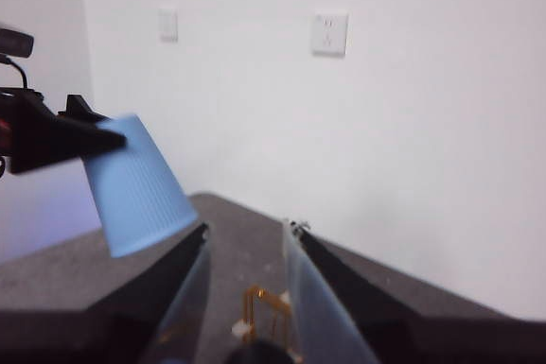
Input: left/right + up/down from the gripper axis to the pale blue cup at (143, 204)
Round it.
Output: left by 8 cm; down by 8 cm
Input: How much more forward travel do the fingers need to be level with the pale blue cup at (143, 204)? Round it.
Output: roughly 16 cm
